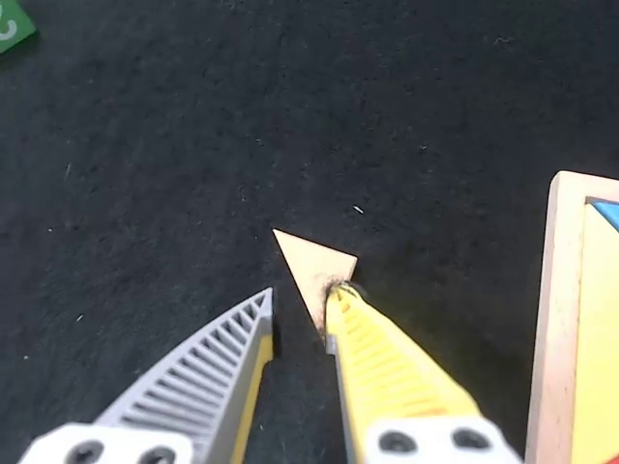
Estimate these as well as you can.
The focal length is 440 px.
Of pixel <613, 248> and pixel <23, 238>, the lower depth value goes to pixel <613, 248>.
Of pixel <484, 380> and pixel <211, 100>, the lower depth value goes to pixel <484, 380>.
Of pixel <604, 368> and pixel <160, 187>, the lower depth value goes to pixel <604, 368>.
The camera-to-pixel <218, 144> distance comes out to 19.9 centimetres.
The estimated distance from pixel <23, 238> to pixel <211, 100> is 10.2 centimetres.
